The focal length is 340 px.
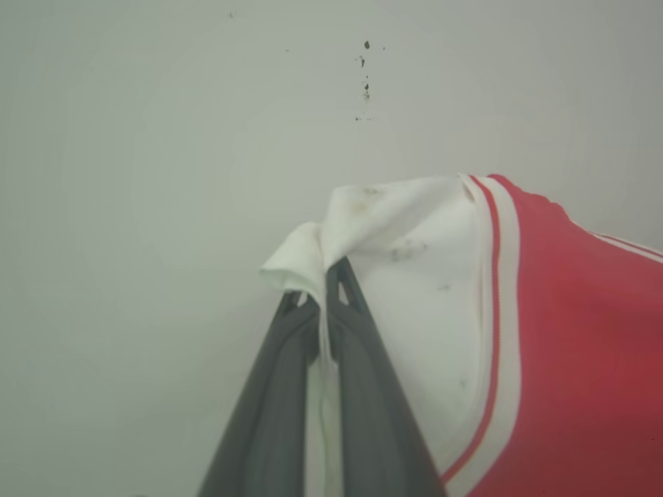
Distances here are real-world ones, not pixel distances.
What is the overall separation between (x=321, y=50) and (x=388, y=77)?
57mm

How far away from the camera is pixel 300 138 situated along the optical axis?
27.3 centimetres

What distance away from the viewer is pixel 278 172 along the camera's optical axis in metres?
0.280

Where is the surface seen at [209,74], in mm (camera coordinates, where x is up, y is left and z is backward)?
(138, 97, -262)

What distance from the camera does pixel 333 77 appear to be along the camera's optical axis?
10.19 inches

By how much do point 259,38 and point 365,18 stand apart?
8.6cm

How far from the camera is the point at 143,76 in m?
0.263

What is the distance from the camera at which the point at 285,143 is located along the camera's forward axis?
27.4 cm

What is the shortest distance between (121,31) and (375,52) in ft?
0.672

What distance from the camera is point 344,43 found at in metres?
0.257

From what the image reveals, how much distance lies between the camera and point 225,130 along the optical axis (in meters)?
0.270

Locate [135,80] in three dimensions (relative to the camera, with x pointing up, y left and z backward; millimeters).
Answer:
(135, 158, -263)

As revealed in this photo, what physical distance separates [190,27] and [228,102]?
6.7 cm

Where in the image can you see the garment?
(585, 344)

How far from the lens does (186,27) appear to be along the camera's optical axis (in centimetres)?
26.0
